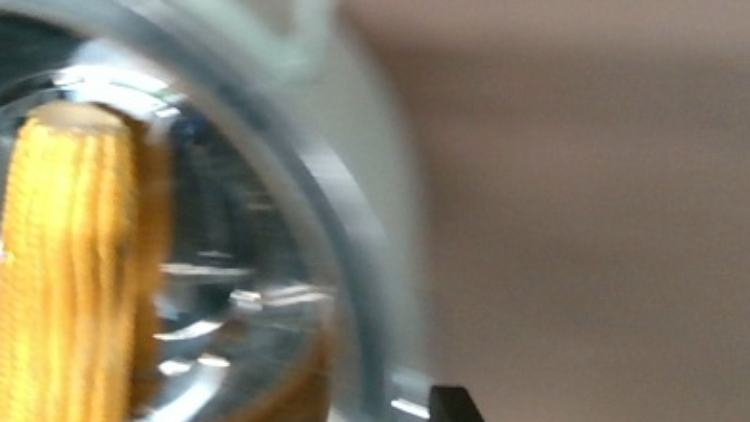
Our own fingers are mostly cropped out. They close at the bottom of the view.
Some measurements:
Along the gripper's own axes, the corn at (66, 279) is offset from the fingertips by 5.1 centimeters to the left, 0.6 centimeters up and 7.1 centimeters forward.
